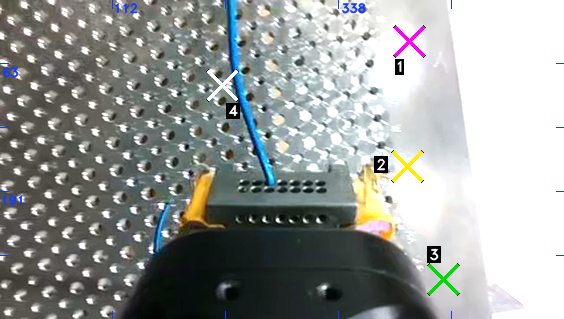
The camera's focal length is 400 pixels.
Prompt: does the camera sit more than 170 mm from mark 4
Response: yes

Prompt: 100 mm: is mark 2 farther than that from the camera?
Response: yes

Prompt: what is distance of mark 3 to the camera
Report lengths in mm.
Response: 286 mm

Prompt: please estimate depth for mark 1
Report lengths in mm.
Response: 291 mm

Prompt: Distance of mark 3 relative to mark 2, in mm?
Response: 85 mm

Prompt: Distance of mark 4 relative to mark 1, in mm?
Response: 139 mm

